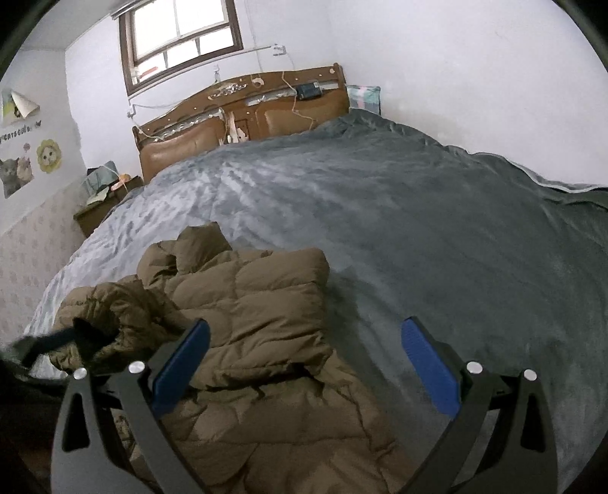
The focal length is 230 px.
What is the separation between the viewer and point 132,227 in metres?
0.712

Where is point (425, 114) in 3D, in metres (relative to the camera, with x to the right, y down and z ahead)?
(0.569, -0.649, 0.862)

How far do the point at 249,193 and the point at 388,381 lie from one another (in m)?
0.632

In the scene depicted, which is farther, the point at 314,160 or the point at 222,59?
the point at 222,59

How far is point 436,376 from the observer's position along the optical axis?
71 millimetres

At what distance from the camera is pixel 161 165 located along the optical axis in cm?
149.9

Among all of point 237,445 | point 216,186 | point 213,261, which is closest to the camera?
point 237,445

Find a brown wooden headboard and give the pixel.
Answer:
(243, 114)

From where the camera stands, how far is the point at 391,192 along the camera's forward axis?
1.676 ft

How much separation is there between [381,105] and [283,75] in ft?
2.667

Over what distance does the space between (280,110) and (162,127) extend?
973 millimetres

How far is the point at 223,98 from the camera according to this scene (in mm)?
1442

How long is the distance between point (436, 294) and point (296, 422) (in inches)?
9.03

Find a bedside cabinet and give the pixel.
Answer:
(102, 205)

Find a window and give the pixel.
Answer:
(182, 38)

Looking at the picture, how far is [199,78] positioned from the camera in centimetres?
134.7

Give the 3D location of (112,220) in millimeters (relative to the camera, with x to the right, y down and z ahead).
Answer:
(-979, -164, 897)

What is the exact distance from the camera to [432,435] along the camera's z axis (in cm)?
13.7

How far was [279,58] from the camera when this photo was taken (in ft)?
4.509

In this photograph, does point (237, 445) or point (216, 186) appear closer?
point (237, 445)
